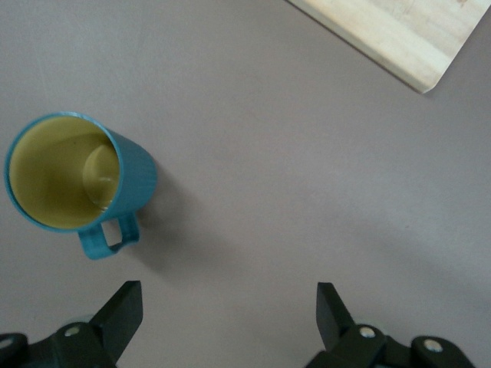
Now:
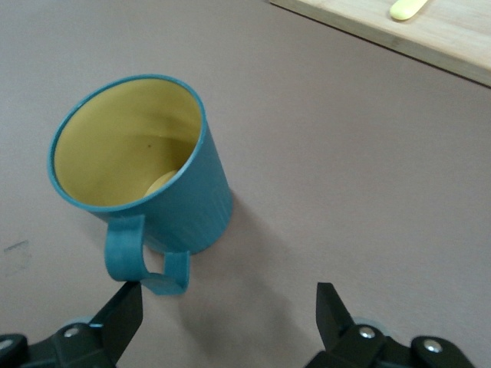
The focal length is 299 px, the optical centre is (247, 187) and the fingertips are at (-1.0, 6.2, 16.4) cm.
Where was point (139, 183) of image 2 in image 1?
[77, 162]
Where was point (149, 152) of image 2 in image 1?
[76, 145]
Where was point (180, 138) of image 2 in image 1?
[97, 132]
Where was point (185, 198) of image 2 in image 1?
[126, 200]
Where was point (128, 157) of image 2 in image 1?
[62, 154]
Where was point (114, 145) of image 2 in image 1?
[47, 153]
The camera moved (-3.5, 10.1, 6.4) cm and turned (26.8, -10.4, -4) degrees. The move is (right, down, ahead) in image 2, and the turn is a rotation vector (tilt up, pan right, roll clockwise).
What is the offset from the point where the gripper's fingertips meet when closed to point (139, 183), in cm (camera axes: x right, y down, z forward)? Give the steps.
In image 1: (77, 162)
Lens distortion: small
Without the rotation = (77, 162) rotated by (-26.8, 10.4, 4) degrees = (133, 294)
Disparity in y = 294 - 183 = 111 px
Pixels from centre = 294 - 187 = 107 px
Depth = (focal length * move down - pixels from centre * move ahead) / disparity = (299 * 10.1 - 107 * 6.4) / 111 = (3019.9 - 684.8) / 111 = 2335.1 / 111 = 21.0 cm
Right of the camera = (x - centre x) * depth / focal length = (139 - 247) * 21.0 / 299 = -7.6 cm
Down from the camera = (y - centre y) * depth / focal length = (183 - 187) * 21.0 / 299 = -0.3 cm
Offset = (right, down, depth) - fingertips = (-7.6, -0.3, 21.0) - (-1.0, 6.2, 16.4) = (-6.6, -6.5, 4.6) cm
Is that point where the fingertips would close? no
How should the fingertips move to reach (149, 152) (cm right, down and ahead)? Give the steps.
In image 1: (76, 145)
Lens distortion: small
Without the rotation = (76, 145) rotated by (-26.8, 10.4, 4) degrees = (136, 277)
Disparity in y = 277 - 152 = 125 px
Pixels from centre = 277 - 187 = 90 px
Depth = (focal length * move down - pixels from centre * move ahead) / disparity = (299 * 10.1 - 90 * 6.4) / 125 = (3019.9 - 576) / 125 = 2443.9 / 125 = 19.6 cm
Right of the camera = (x - centre x) * depth / focal length = (149 - 247) * 19.6 / 299 = -6.4 cm
Down from the camera = (y - centre y) * depth / focal length = (152 - 187) * 19.6 / 299 = -2.3 cm
Offset = (right, down, depth) - fingertips = (-6.4, -2.3, 19.6) - (-1.0, 6.2, 16.4) = (-5.4, -8.5, 3.2) cm
Is that point where the fingertips would close? no
